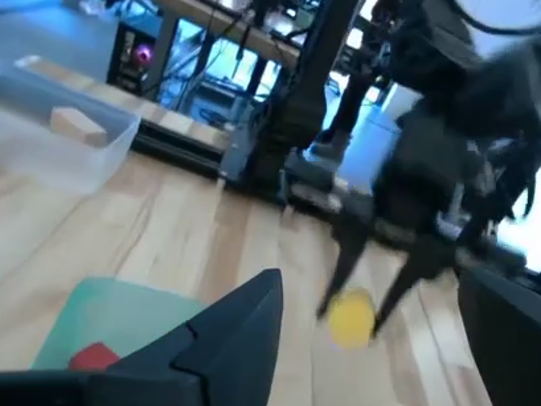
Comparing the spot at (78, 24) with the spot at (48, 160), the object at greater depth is the spot at (78, 24).
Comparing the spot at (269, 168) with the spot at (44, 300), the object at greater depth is the spot at (269, 168).
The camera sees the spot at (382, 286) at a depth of 22.8 inches.
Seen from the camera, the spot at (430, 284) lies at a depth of 24.8 inches.
